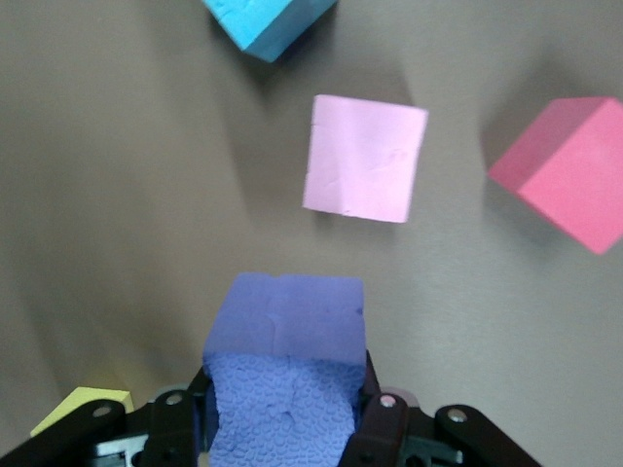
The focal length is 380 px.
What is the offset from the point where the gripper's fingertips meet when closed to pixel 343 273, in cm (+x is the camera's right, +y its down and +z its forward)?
(3.3, -3.4, 13.4)

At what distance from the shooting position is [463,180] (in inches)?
10.28

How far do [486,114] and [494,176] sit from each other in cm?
4.1

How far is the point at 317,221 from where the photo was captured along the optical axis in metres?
0.287

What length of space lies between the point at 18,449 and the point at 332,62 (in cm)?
24.5

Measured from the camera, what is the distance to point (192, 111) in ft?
0.896

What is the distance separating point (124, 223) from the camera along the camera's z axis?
12.31 inches

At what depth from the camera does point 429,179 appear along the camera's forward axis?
0.867 ft

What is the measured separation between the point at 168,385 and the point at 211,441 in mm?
269

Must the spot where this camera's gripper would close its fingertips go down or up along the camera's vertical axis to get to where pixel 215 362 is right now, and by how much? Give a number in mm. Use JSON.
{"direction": "up", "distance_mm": 21}

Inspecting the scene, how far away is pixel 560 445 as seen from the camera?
320 mm

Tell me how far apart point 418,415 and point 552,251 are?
8.27 inches

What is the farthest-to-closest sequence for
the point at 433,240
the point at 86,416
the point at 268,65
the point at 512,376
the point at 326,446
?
the point at 512,376 > the point at 433,240 > the point at 268,65 > the point at 326,446 > the point at 86,416

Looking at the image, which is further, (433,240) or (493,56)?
(433,240)

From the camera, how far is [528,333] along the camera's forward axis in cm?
29.1

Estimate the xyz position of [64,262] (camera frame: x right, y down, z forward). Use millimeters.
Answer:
(-223, 22, 335)

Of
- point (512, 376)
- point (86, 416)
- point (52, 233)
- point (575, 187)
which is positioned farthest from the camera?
point (52, 233)

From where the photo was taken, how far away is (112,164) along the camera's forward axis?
297 mm

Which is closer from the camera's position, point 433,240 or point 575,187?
point 575,187

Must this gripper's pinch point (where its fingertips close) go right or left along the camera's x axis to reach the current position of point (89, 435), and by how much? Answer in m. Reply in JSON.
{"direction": "left", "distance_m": 0.048}

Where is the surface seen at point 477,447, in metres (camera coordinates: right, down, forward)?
(0.041, 0.053, 0.094)

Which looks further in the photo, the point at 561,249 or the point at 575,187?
the point at 561,249

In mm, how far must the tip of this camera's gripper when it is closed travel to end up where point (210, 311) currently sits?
183

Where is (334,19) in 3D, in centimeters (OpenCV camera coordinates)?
(1.3, -14.0, 24.0)

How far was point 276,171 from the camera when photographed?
0.915 ft

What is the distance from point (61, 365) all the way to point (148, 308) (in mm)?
130

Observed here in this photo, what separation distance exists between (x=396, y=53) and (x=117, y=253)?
0.892 ft
